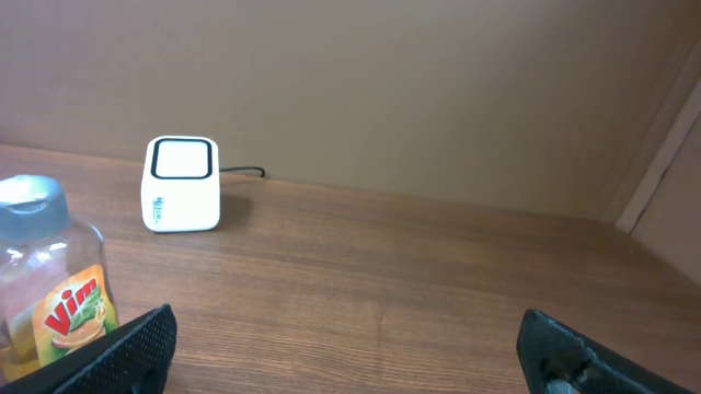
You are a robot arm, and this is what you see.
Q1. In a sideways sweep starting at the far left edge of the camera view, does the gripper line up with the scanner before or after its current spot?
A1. Before

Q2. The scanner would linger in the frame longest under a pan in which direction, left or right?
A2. Left

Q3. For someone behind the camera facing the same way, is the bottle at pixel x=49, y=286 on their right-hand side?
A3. No

